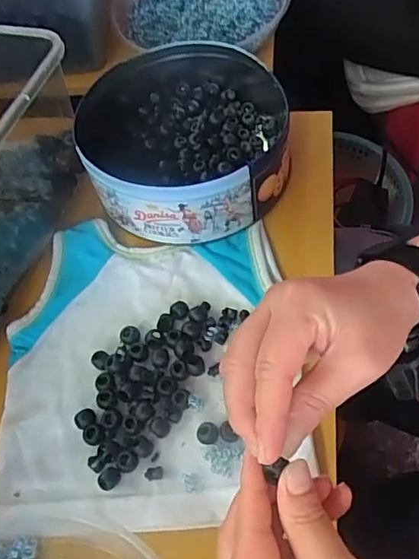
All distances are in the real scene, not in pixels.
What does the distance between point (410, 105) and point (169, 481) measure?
67.7 cm

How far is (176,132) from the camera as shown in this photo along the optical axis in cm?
51.2

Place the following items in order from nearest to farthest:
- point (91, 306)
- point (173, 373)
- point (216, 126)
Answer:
point (173, 373) → point (91, 306) → point (216, 126)

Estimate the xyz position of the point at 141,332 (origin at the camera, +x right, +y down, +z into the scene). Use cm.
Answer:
(-5.6, 4.3, 44.5)

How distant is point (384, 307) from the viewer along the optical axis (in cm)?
29.5

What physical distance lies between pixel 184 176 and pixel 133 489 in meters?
0.266

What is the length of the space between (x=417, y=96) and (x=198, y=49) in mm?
432

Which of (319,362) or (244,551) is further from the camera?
(319,362)

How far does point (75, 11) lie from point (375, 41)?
512 mm

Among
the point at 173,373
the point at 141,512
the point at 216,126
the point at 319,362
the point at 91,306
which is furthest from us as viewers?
the point at 216,126

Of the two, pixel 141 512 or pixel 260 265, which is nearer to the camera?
pixel 141 512

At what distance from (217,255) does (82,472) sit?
0.203 meters

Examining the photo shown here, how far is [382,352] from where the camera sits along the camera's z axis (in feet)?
0.933

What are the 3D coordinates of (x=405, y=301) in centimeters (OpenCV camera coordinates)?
(11.3, 1.2, 30.0)

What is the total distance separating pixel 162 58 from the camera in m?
0.526

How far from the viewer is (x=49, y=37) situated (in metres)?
0.429

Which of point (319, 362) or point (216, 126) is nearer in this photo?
point (319, 362)

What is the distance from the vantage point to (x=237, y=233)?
0.472 metres

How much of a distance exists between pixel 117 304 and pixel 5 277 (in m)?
0.093

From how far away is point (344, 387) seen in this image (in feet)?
0.921

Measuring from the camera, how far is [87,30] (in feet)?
2.054

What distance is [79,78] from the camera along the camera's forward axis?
0.671m

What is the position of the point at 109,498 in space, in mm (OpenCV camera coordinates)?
(-69, 154, 383)
